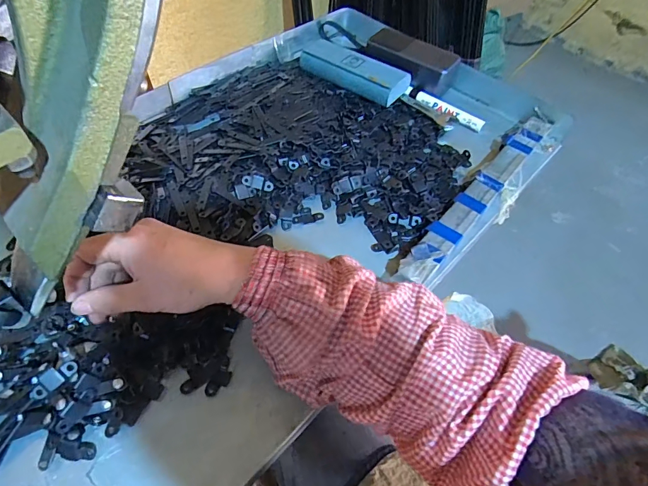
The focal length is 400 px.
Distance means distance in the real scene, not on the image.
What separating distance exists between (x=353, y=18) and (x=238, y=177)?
389 millimetres

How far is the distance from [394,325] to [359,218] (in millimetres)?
165

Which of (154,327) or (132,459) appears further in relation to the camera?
(154,327)

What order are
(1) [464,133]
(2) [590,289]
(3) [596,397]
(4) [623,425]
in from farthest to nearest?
1. (2) [590,289]
2. (1) [464,133]
3. (3) [596,397]
4. (4) [623,425]

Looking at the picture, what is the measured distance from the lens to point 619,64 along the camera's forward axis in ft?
7.055

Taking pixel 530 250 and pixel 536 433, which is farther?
pixel 530 250

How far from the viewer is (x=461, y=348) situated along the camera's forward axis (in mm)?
296

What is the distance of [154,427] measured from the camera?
0.299 m

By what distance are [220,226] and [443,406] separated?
25.5cm

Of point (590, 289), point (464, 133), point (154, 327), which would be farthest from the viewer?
point (590, 289)

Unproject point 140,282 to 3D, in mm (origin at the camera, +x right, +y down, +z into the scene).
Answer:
(-130, 28, 272)

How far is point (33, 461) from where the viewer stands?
0.275m

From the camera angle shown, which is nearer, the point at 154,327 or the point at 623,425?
the point at 623,425

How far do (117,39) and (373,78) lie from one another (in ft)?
1.474

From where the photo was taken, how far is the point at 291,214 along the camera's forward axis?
42.7 centimetres

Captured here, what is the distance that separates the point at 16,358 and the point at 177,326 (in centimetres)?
13.2

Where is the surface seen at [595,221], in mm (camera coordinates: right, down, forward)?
(1031, -81, 1575)

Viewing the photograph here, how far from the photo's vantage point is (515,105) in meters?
0.565

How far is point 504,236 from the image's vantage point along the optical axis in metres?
1.801

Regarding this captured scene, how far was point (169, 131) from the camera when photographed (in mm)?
489

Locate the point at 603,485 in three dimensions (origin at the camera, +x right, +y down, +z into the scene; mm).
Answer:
(147, 128, 218)

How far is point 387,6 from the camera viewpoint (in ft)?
4.818

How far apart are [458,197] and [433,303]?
17.7 cm
